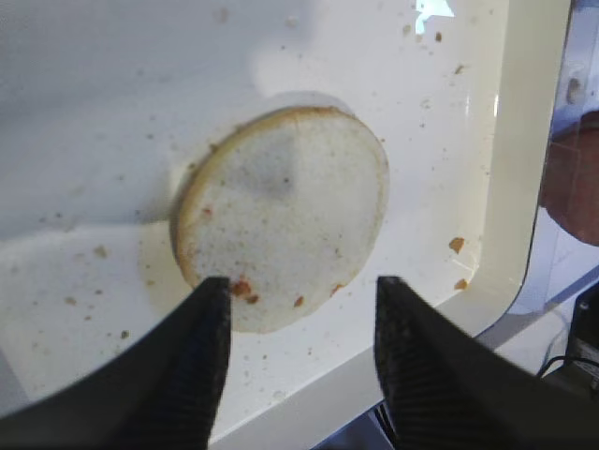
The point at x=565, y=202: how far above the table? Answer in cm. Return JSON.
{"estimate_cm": 0.0}

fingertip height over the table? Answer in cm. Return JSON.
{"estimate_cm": 5.1}

